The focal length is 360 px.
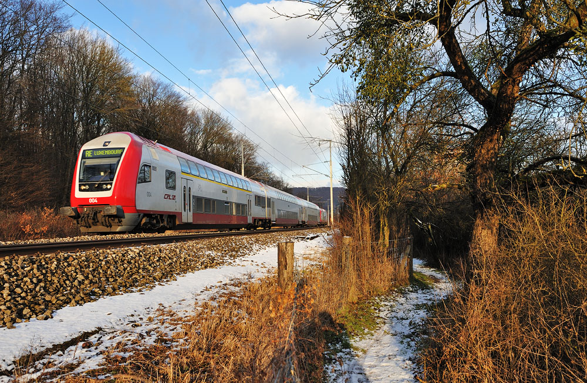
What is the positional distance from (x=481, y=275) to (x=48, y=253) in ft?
26.8

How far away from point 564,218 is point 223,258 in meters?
8.03

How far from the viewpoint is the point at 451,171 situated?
435 inches

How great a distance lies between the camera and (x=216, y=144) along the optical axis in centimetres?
5022

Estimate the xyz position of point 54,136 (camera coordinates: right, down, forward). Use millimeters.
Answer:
(-16525, -3821, 25203)

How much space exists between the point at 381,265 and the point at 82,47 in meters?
28.9

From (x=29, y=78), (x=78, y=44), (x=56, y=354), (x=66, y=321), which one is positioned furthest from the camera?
(x=78, y=44)

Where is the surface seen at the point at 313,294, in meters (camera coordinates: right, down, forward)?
(0.37, 1.96, 6.94)

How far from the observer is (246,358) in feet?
13.1

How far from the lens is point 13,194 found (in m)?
17.9

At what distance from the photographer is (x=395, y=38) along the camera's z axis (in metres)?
6.21

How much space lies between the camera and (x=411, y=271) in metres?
11.9

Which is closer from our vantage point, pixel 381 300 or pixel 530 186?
pixel 530 186

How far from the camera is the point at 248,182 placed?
2539cm

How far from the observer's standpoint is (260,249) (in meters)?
13.3

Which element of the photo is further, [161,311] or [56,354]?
[161,311]

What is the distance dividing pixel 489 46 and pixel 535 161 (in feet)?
9.40

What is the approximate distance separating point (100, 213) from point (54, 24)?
1897cm

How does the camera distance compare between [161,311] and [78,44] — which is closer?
[161,311]

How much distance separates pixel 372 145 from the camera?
11508 millimetres

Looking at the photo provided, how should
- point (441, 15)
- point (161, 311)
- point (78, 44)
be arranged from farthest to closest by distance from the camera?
point (78, 44)
point (441, 15)
point (161, 311)

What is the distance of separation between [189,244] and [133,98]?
22.9m

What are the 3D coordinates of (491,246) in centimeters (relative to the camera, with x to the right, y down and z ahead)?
(330, 92, 606)
